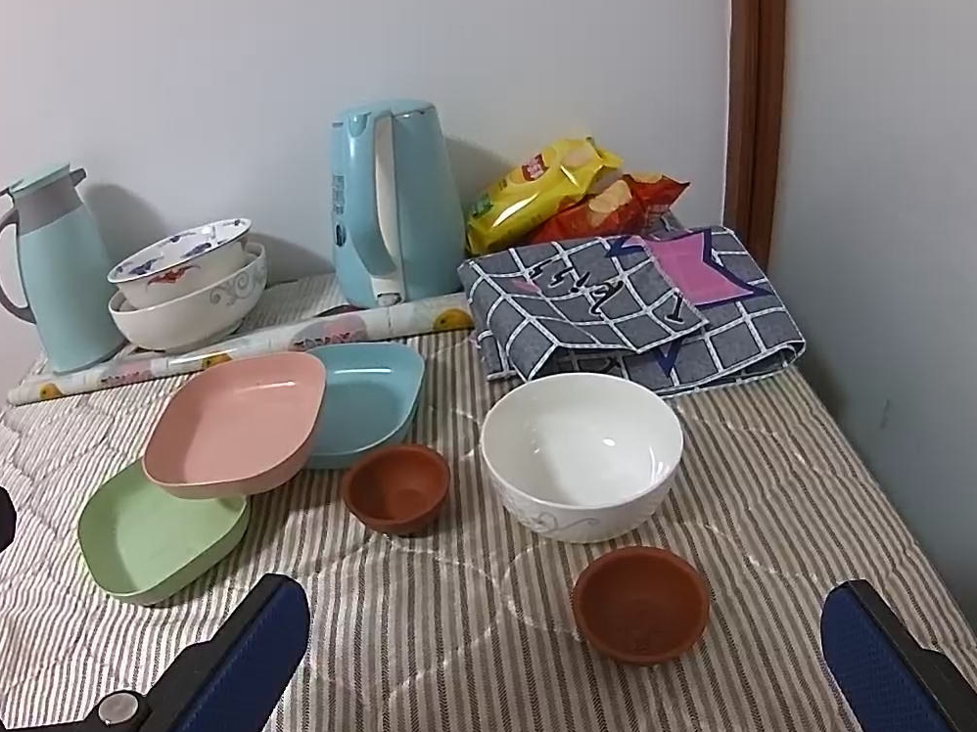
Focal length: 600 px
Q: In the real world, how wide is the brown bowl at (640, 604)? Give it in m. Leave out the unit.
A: 0.073
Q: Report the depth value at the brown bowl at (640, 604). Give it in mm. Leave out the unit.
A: 320
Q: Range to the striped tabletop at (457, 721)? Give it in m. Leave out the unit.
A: 0.279
